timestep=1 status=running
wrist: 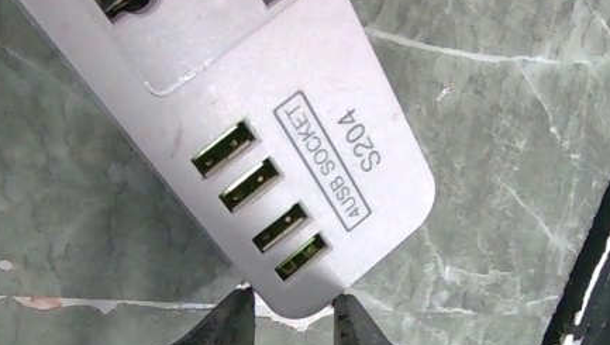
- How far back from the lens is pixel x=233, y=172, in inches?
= 4.6
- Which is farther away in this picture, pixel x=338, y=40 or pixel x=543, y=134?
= pixel x=543, y=134
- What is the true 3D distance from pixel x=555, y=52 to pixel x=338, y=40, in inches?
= 4.0
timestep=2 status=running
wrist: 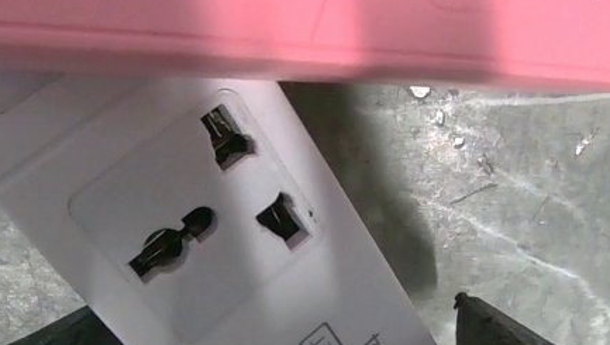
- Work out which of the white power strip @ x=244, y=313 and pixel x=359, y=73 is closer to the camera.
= pixel x=359, y=73
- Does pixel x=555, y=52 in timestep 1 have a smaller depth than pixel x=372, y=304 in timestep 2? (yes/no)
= No.
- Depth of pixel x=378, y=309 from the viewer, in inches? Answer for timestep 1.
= 7.4
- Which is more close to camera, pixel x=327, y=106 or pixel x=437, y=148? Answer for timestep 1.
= pixel x=327, y=106
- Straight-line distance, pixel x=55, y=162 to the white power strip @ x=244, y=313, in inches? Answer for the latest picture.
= 1.6
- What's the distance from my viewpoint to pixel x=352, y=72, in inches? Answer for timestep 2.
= 3.3
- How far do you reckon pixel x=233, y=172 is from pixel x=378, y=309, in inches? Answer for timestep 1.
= 3.6
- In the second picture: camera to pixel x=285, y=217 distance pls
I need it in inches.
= 4.2
